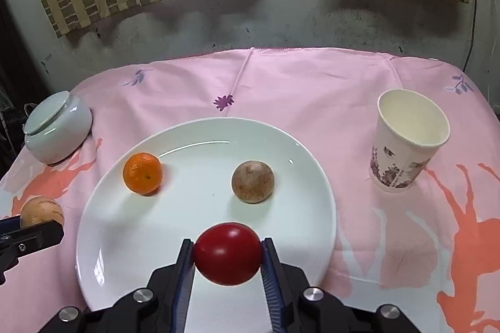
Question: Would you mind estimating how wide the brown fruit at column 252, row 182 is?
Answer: I'd estimate 4.1cm.

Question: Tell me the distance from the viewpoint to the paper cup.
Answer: 20.0cm, roughly.

